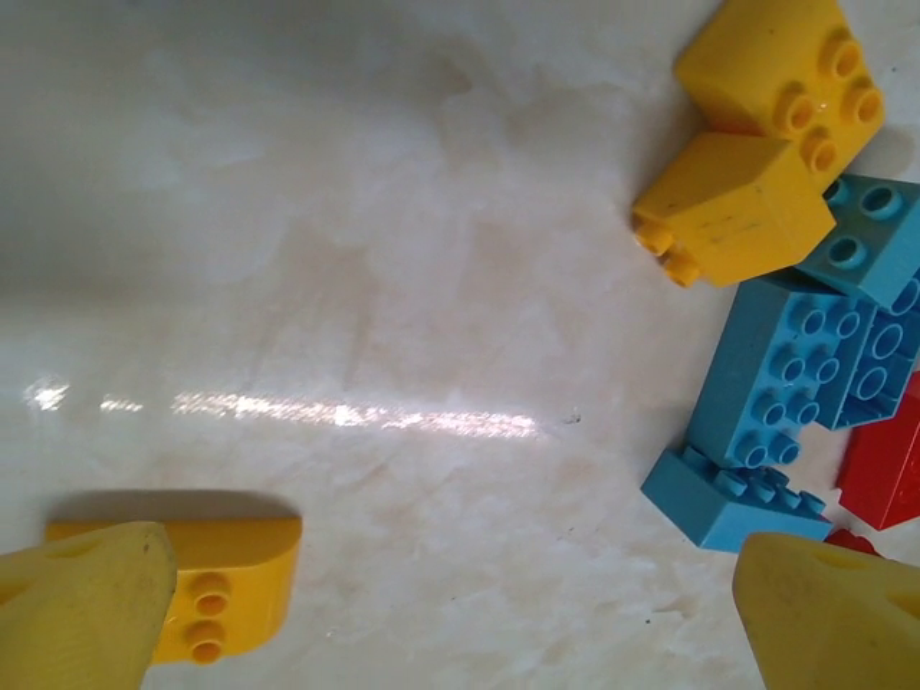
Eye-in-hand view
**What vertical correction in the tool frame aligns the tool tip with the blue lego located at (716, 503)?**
The gripper's vertical error to the blue lego located at (716, 503), expressed in its own frame, is 5.4 cm down.

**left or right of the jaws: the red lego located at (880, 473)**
Right, I think.

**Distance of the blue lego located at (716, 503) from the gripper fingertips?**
The fingertips are 12.5 cm from the blue lego located at (716, 503).

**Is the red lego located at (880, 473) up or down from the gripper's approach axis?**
In the end effector's frame, pointing straight at the red lego located at (880, 473) requires the gripper to move down.

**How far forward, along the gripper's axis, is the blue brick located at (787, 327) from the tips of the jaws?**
Looks like 9.2 cm.

